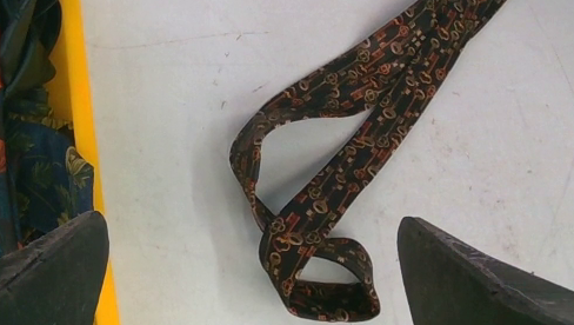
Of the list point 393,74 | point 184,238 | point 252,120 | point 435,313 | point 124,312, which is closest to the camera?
point 435,313

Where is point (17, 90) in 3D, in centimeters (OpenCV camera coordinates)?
(-17.1, -4.6, 31.0)

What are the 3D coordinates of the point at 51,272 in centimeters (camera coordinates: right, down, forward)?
(-5.2, 2.4, 10.7)

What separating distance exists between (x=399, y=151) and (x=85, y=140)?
0.243m

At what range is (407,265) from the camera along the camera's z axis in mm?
143

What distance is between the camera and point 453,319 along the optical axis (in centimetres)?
11.0

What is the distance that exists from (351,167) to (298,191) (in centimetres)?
4.4

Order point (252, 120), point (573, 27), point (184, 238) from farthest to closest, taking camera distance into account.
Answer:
point (573, 27) > point (252, 120) > point (184, 238)

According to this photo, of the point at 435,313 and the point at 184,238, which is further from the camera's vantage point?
the point at 184,238

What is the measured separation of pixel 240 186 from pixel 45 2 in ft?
0.588

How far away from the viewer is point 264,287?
14.02 inches

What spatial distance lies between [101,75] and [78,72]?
0.226 ft

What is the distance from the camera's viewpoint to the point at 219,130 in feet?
1.261

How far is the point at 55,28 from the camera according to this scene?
1.087 feet

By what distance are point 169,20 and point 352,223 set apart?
216 mm

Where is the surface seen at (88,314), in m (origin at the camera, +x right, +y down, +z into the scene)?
(-0.054, 0.041, 0.133)

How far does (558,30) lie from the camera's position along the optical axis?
499 mm

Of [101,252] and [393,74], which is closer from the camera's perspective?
[101,252]

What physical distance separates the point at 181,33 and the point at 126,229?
16.2cm

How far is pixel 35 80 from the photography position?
12.71 inches

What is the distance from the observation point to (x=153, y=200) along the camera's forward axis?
356 mm

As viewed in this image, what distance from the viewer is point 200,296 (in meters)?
0.344
